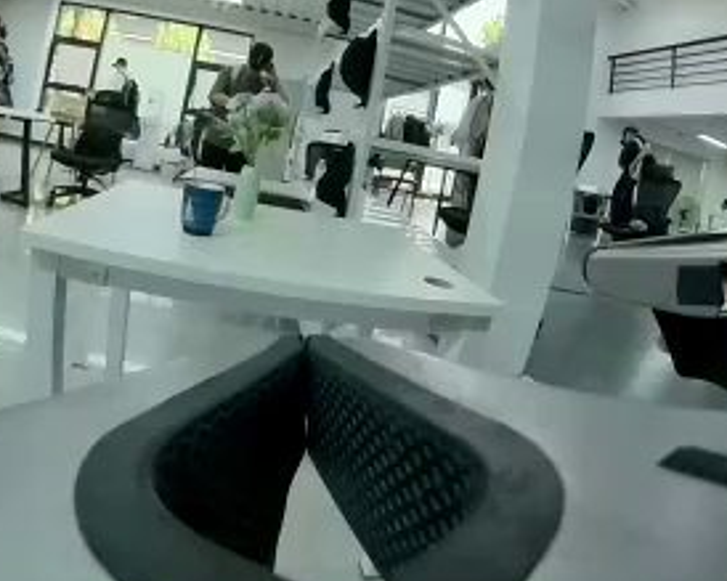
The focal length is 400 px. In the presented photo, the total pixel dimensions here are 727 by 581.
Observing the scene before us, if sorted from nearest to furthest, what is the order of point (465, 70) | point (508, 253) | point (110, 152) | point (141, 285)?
1. point (141, 285)
2. point (508, 253)
3. point (465, 70)
4. point (110, 152)

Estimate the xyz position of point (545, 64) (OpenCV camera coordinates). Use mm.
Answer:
(691, -761, 1255)

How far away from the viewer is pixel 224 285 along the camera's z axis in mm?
635

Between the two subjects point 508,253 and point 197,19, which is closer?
point 508,253

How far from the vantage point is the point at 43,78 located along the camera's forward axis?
12.286ft

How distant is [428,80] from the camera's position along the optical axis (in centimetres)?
227.5

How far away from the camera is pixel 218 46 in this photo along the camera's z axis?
13.422 feet

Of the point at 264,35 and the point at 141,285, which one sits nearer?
the point at 141,285

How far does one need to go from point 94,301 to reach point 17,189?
241.5 centimetres

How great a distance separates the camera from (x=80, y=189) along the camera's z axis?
127.23 inches

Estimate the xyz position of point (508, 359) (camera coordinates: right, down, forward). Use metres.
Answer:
(0.569, 0.288, 1.660)

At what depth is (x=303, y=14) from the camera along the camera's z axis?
423.1 centimetres

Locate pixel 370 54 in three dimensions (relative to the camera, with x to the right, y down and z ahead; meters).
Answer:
(0.047, -0.886, 1.353)

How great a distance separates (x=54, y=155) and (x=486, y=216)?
12.098 ft

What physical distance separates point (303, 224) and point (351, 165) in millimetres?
486

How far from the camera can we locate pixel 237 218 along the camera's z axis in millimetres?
969

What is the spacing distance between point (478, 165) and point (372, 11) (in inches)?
59.56

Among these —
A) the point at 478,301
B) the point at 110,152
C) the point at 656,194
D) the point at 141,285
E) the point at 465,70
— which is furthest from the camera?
the point at 656,194

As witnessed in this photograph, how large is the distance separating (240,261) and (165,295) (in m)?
0.140

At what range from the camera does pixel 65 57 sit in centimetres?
362.1

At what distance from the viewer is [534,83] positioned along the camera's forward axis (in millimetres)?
1268

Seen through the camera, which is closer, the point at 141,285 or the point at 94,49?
the point at 141,285

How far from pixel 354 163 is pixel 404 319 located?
0.891 m
